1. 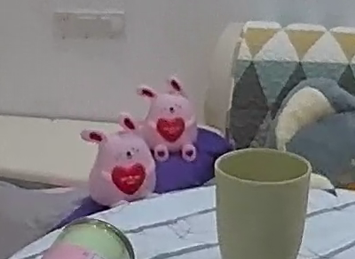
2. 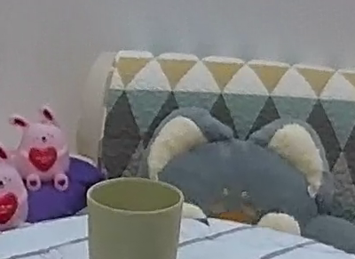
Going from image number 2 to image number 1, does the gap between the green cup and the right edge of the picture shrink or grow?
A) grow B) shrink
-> B)
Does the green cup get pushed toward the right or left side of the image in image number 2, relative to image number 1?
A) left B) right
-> A)
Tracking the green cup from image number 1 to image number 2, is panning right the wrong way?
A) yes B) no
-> A)
